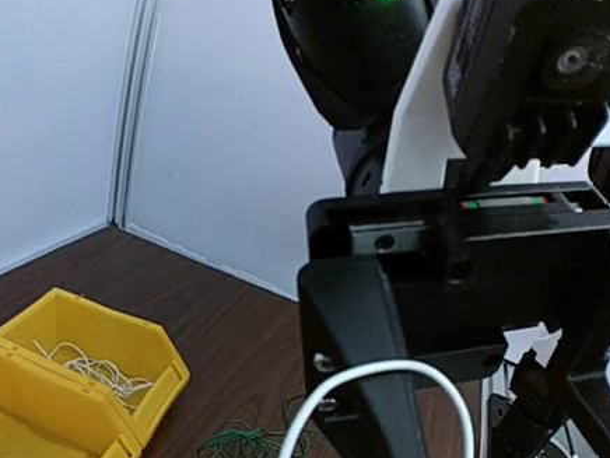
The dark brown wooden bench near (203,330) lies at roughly 61.4 cm from the camera.
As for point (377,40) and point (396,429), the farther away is point (377,40).
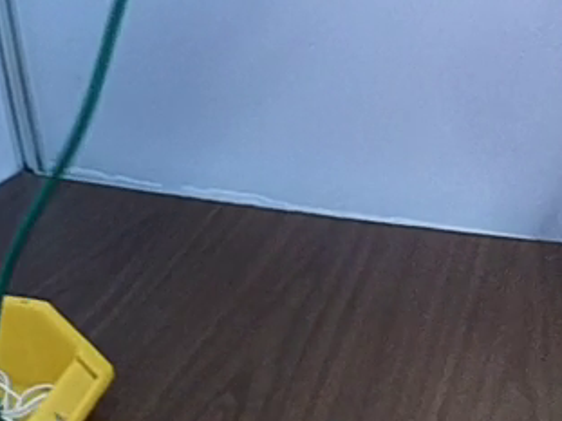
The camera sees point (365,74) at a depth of 59.7 cm.
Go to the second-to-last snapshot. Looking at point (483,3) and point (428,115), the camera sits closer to point (483,3).
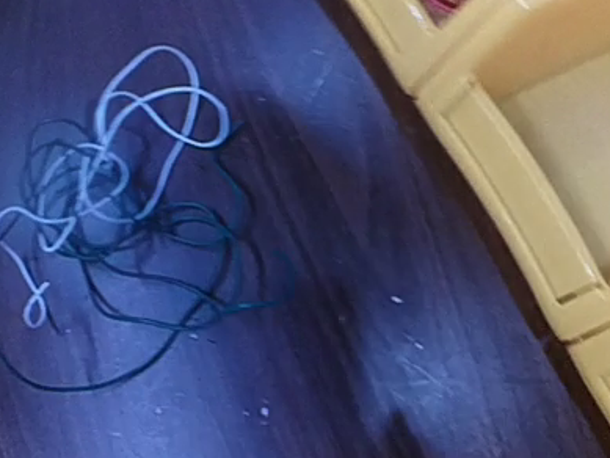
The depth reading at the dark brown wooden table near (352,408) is 21.7 cm.
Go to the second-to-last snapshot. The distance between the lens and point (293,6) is 58.8 cm.
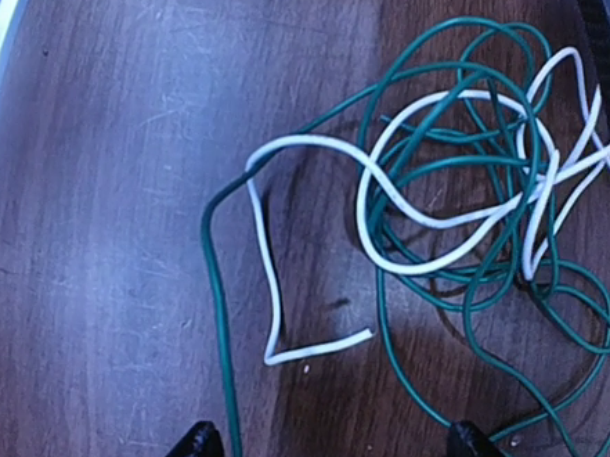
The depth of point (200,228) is 13.0 cm.
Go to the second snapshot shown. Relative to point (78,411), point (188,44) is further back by 29.7 cm.
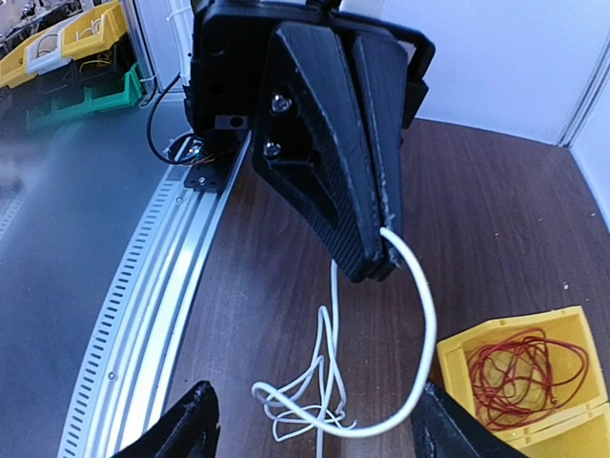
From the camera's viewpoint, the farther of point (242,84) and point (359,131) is point (242,84).
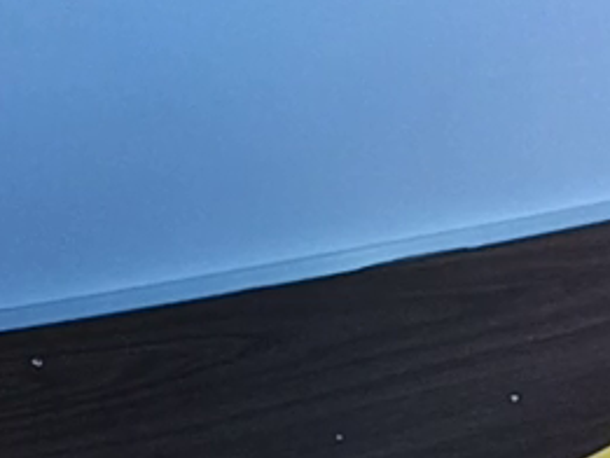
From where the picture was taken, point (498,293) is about 53.4 cm away.
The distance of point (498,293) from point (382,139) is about 13.4 cm.
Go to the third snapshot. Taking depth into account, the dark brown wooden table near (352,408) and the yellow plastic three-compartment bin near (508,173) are 11.7 cm apart.
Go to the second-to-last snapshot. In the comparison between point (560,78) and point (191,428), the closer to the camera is point (191,428).
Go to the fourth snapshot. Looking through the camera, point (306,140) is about 12.7 cm away.
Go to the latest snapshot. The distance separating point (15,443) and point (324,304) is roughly 22.4 cm.
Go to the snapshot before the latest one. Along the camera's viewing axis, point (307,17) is 9.4 cm out.
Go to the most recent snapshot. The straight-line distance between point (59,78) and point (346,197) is 21.7 cm.
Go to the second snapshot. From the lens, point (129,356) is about 44.0 cm away.
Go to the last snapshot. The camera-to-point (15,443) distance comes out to 45.7 cm.
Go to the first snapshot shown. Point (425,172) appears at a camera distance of 13.9 cm.
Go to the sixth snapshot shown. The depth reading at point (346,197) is 55.6 cm.
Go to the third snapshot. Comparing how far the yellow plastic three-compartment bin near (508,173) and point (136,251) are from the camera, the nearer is the yellow plastic three-compartment bin near (508,173).
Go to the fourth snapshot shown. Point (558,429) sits 12.3 cm from the camera.
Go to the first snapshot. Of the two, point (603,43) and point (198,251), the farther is point (198,251).
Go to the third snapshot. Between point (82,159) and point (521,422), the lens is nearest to point (521,422).
